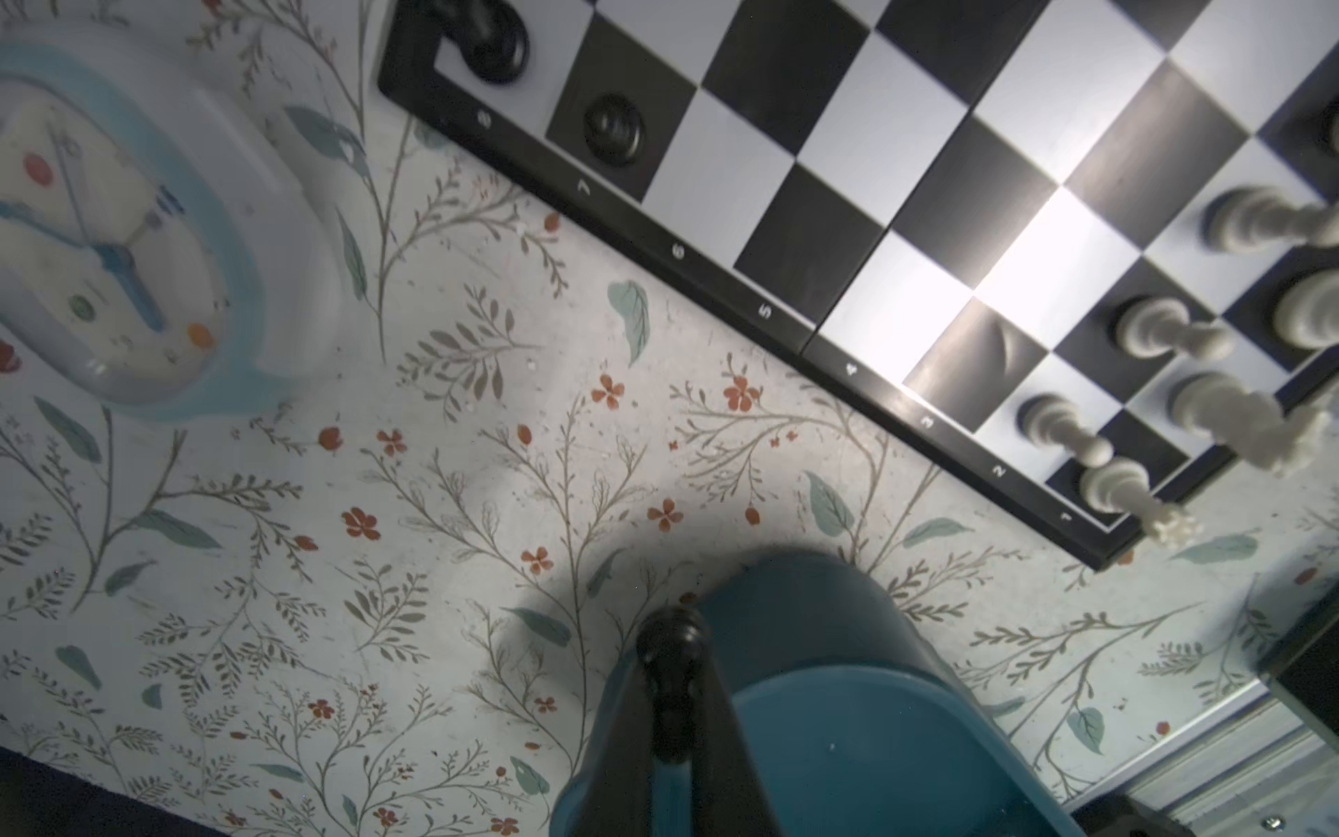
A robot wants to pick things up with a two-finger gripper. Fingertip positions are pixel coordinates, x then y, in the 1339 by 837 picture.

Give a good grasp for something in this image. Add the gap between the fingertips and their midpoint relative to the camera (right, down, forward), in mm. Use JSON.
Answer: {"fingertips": [[1045, 464], [1064, 384]], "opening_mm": 26, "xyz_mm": [121, 2, 147]}

